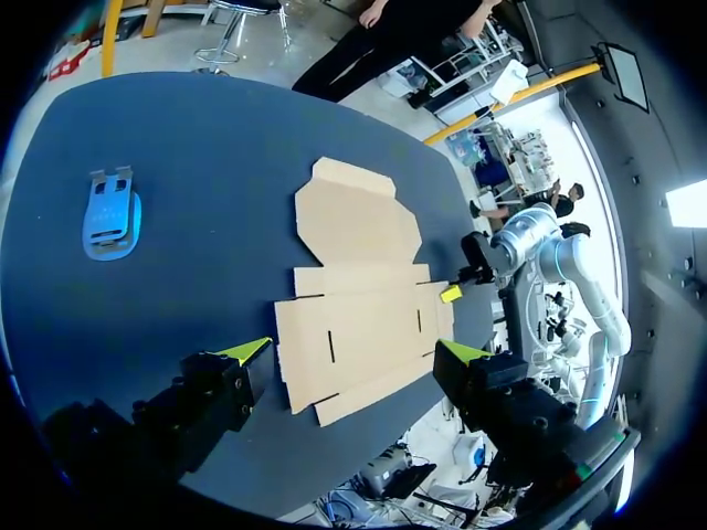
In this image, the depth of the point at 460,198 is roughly 744 mm.
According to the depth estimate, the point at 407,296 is 417 mm from the camera.
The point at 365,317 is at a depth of 341 mm.
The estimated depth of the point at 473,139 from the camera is 3051 mm.
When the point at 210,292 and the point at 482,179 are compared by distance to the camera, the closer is the point at 210,292.
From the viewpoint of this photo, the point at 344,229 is 354 mm away.
